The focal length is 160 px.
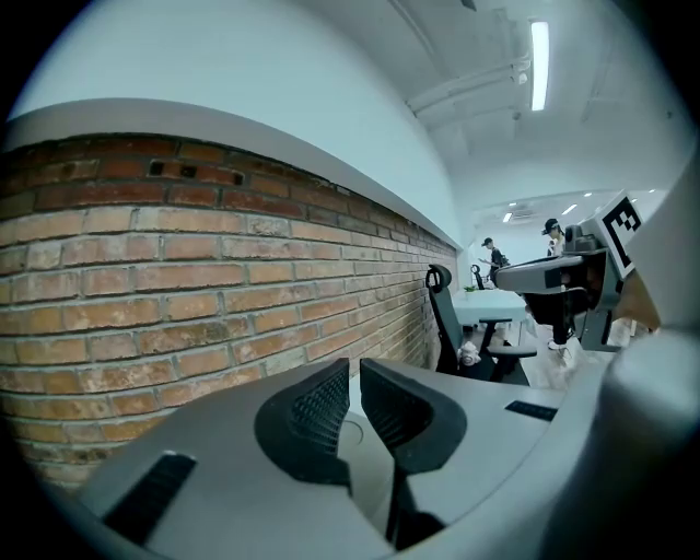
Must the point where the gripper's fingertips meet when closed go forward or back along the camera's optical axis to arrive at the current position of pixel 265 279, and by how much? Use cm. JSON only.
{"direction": "forward", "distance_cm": 24.8}

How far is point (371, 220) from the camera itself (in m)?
0.688

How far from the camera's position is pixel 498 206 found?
76.91 inches

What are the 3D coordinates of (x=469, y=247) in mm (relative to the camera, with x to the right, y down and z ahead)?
(1987, -528, 2408)

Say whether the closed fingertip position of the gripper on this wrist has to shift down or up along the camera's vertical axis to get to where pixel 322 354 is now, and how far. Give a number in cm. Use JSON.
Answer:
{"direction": "down", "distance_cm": 17.1}

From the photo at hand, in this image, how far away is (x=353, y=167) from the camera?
1.356 ft

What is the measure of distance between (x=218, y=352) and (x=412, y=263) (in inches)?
39.41

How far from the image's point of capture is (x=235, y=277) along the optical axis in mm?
309

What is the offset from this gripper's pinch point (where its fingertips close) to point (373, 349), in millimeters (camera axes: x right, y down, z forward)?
(81, 234, 527)

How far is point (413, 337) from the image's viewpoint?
945 millimetres

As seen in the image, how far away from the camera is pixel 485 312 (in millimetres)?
1123

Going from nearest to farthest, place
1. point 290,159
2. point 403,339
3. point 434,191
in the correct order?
point 290,159
point 403,339
point 434,191

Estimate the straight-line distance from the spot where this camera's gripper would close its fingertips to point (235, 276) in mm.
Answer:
329

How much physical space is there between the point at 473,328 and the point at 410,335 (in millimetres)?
2358

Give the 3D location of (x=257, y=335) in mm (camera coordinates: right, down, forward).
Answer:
(-212, 127, 332)

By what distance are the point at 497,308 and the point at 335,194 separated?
56.68 inches

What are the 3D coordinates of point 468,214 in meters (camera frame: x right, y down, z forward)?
(1.883, -1.035, 2.233)

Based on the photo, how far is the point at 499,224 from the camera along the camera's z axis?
10.343 ft

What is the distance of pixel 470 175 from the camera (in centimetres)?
210.4

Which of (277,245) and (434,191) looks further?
(434,191)

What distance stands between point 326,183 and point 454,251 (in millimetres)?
2433

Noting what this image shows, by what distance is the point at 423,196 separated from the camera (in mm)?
886

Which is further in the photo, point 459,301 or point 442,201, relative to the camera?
point 459,301

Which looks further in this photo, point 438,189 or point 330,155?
point 438,189

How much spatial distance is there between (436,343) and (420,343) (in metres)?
0.457

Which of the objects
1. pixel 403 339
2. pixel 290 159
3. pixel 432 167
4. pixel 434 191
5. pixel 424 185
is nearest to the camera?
pixel 290 159

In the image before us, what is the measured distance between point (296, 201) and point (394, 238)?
54.6 centimetres
